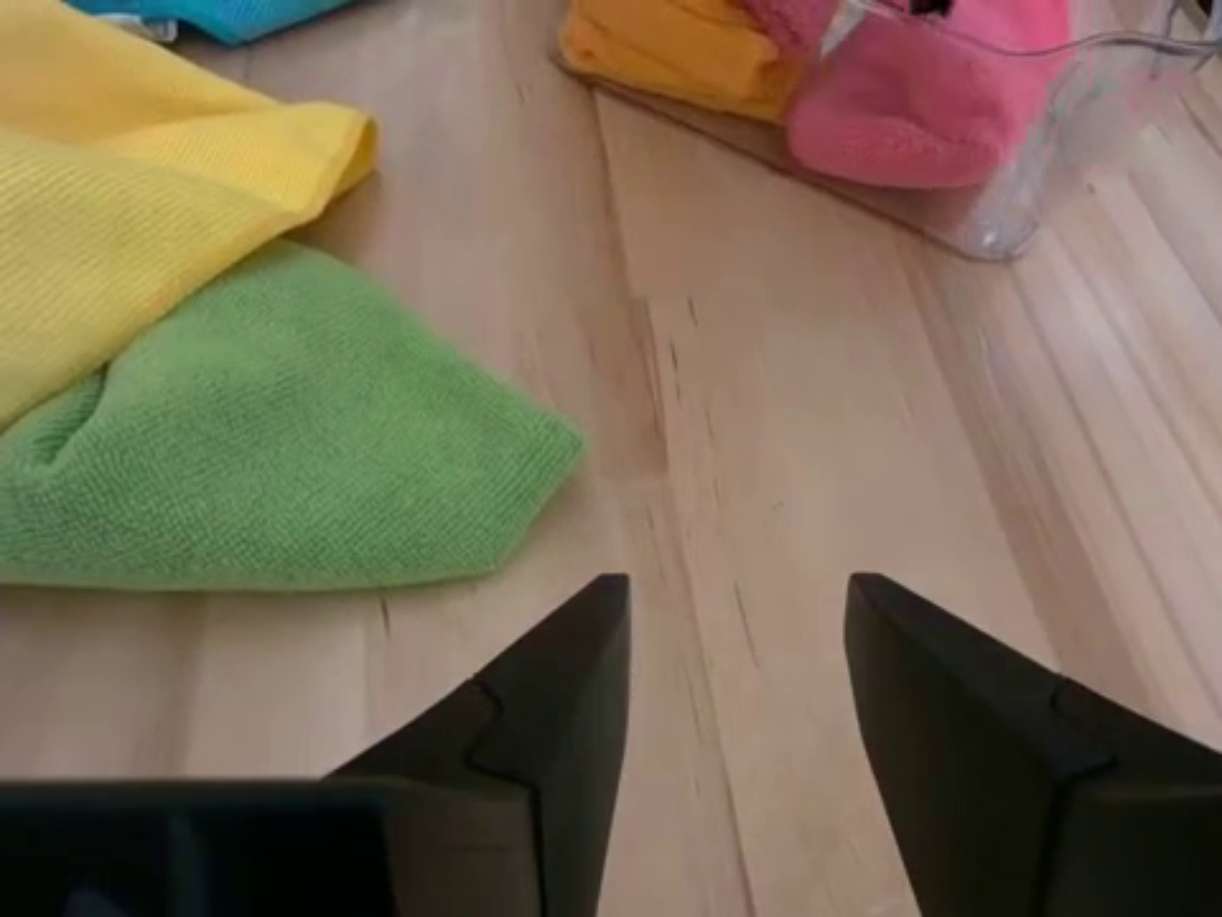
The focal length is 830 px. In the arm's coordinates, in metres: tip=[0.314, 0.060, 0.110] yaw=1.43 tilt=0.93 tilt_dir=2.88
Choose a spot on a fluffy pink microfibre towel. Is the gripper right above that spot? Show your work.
Fluffy pink microfibre towel: at (915, 110)
Going straight down, the gripper lands at: (633, 788)
Error right in the image ~ 0.097 m
Error up in the image ~ 0.244 m
Image right, in the arm's axes = (cos(yaw), sin(yaw)) = (cos(1.43), sin(1.43)) = (0.140, 0.990)
Image up, in the arm's axes = (-sin(yaw), cos(yaw)) = (-0.990, 0.140)
Move = error right * image right + error up * image up = 0.097 * (0.140, 0.990) + 0.244 * (-0.990, 0.140) = (-0.228, 0.130) m
Goal = tip + move = (0.314, 0.060) + (-0.228, 0.130) = (0.086, 0.190) m
Distance to move = sqrt((-0.228)**2 + 0.130**2) = 0.262 m
Lined up (within 0.02 m)? 0.262 >= 0.02, so no
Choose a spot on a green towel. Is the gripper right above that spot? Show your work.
Green towel: at (286, 454)
Going straight down, the gripper lands at: (633, 788)
Error right in the image ~ -0.096 m
Error up in the image ~ 0.069 m
Image right, in the arm's axes = (cos(yaw), sin(yaw)) = (cos(1.43), sin(1.43)) = (0.140, 0.990)
Image up, in the arm's axes = (-sin(yaw), cos(yaw)) = (-0.990, 0.140)
Move = error right * image right + error up * image up = -0.096 * (0.140, 0.990) + 0.069 * (-0.990, 0.140) = (-0.082, -0.085) m
Goal = tip + move = (0.314, 0.060) + (-0.082, -0.085) = (0.232, -0.025) m
Distance to move = sqrt((-0.082)**2 + (-0.085)**2) = 0.118 m
Lined up (within 0.02 m)? 0.118 >= 0.02, so no
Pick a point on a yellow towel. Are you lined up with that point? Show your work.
Yellow towel: at (683, 49)
Going straight down, the gripper lands at: (633, 788)
Error right in the image ~ 0.007 m
Error up in the image ~ 0.284 m
Image right, in the arm's axes = (cos(yaw), sin(yaw)) = (cos(1.43), sin(1.43)) = (0.140, 0.990)
Image up, in the arm's axes = (-sin(yaw), cos(yaw)) = (-0.990, 0.140)
Move = error right * image right + error up * image up = 0.007 * (0.140, 0.990) + 0.284 * (-0.990, 0.140) = (-0.280, 0.047) m
Goal = tip + move = (0.314, 0.060) + (-0.280, 0.047) = (0.034, 0.107) m
Distance to move = sqrt((-0.280)**2 + 0.047**2) = 0.284 m
Lined up (within 0.02 m)? 0.284 >= 0.02, so no
